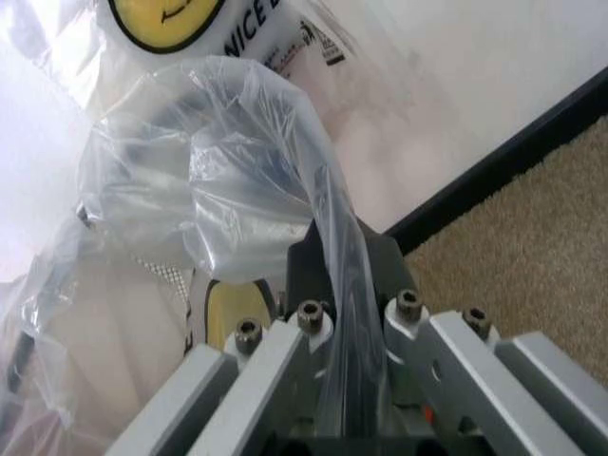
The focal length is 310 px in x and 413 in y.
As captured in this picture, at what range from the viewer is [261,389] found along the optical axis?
0.218ft

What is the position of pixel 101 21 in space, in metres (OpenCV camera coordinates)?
(-0.177, -0.139, 0.271)

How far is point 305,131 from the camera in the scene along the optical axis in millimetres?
128

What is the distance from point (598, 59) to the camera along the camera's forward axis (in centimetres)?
33.5

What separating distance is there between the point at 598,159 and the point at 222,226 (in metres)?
0.437

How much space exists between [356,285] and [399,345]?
19 mm

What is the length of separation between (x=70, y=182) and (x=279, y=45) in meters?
0.337

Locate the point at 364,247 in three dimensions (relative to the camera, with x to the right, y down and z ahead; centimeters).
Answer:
(2.3, 0.5, 11.0)

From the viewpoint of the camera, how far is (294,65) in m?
0.310

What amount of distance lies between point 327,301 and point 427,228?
0.397 m

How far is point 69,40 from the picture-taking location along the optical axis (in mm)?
284

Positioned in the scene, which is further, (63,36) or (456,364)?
(63,36)

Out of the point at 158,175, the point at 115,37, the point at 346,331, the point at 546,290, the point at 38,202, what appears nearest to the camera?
the point at 346,331

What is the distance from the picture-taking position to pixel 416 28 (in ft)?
1.042

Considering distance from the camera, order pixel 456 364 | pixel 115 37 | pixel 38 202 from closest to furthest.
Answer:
pixel 456 364
pixel 115 37
pixel 38 202

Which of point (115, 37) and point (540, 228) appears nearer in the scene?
point (115, 37)

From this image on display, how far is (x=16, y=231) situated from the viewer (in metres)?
0.473

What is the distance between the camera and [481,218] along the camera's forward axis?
42.1 centimetres

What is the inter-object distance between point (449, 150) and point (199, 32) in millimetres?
311

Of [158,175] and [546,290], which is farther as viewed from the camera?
[546,290]

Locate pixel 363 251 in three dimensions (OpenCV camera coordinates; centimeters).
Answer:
(2.2, 0.5, 10.9)

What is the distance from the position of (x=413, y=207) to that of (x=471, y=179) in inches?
3.10

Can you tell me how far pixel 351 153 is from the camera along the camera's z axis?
396mm
